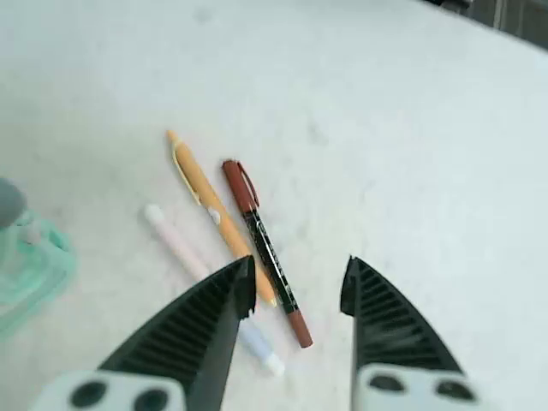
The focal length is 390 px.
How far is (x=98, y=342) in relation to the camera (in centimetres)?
24.3

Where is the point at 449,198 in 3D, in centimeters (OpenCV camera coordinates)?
(13.3, -0.6, 30.9)

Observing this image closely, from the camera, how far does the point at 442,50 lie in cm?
34.7

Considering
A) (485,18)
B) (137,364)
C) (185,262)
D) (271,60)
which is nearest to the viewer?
(137,364)

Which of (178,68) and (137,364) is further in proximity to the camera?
(178,68)

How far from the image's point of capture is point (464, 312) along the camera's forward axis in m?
0.287

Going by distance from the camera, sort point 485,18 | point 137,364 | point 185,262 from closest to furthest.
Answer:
point 137,364
point 185,262
point 485,18

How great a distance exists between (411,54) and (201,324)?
322 millimetres

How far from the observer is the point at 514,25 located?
4.342 ft

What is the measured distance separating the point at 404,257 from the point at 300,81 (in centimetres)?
16.1

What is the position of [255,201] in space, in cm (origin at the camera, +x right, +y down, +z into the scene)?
(-2.0, -0.3, 28.1)

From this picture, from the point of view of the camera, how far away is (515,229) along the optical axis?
31.2 cm

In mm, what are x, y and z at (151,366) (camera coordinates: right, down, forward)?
(-28, 35, 84)

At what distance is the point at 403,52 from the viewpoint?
1.116 ft

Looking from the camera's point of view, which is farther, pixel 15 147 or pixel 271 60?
pixel 271 60

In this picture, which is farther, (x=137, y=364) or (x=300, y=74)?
(x=300, y=74)

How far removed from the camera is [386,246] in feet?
0.952

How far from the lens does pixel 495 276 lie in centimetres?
29.8

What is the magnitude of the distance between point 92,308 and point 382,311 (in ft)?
0.687

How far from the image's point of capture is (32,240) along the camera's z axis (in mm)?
251

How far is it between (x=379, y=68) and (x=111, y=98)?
217mm

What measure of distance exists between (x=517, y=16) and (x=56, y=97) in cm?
155.6

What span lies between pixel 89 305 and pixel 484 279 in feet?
0.923
